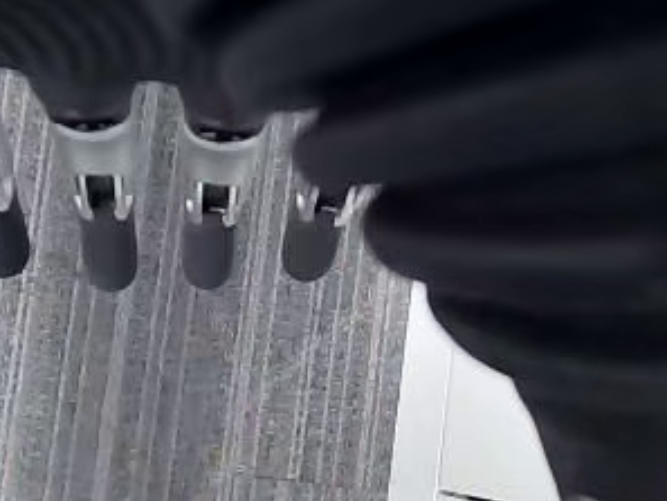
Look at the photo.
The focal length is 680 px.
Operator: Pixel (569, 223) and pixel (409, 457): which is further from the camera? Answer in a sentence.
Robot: It's pixel (409, 457).
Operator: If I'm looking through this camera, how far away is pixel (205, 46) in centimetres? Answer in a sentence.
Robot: It's 7.4 centimetres away.
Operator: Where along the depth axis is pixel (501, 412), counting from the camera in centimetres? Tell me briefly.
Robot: Somewhere near 48.4 centimetres.
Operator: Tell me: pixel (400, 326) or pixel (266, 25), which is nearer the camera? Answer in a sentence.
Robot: It's pixel (266, 25).
